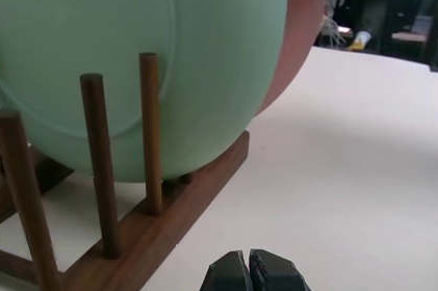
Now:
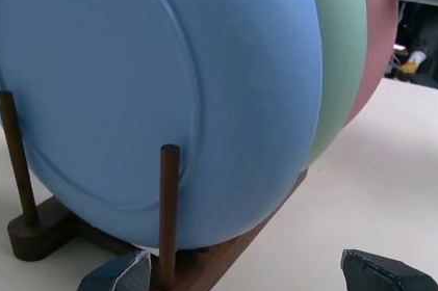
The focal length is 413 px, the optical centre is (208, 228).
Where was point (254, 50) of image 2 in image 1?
out of view
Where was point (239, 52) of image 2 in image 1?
out of view
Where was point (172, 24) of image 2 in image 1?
out of view
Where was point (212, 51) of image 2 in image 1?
out of view
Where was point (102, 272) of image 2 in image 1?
on the gripper
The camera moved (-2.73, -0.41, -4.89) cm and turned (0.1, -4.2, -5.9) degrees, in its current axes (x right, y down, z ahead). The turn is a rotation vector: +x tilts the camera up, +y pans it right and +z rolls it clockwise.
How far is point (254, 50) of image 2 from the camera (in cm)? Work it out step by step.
Same point in image 1: out of view, so can't triangulate
Depth ~ 13.9 cm
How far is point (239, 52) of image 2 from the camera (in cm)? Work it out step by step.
Same point in image 1: out of view, so can't triangulate
Depth ~ 13.9 cm
